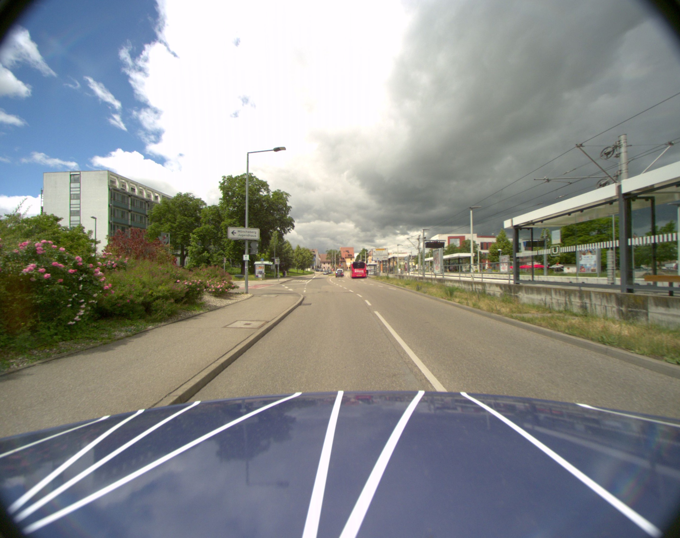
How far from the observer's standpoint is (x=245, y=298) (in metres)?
12.3

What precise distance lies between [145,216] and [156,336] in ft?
194

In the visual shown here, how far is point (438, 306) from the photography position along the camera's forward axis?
10219 millimetres

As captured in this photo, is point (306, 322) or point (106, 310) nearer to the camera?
point (106, 310)

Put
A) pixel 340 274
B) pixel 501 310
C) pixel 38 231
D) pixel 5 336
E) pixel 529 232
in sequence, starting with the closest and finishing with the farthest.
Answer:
1. pixel 5 336
2. pixel 38 231
3. pixel 501 310
4. pixel 529 232
5. pixel 340 274

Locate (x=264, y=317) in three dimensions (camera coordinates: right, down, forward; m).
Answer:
(-2.64, 1.57, 8.19)

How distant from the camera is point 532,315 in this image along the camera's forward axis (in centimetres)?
749

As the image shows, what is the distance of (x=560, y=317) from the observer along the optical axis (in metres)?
7.10

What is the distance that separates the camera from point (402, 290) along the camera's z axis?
1720cm

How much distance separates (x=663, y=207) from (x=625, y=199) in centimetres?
209

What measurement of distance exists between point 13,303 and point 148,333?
7.67 ft

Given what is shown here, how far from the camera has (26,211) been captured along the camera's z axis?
4.87 m

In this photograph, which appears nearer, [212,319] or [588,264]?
[212,319]

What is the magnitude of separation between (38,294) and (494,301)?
13.4 m

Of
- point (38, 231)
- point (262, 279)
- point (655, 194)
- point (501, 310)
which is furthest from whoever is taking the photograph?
point (262, 279)

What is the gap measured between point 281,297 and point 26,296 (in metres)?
9.83

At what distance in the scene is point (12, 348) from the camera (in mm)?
3718

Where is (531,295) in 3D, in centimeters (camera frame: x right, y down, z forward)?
(669, 83, 840)

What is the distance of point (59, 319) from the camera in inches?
169

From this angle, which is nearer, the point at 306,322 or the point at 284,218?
the point at 306,322

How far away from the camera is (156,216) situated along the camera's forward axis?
44.0m

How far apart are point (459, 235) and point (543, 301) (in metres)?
79.3

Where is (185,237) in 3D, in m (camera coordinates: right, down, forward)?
(-27.92, -6.18, 42.76)
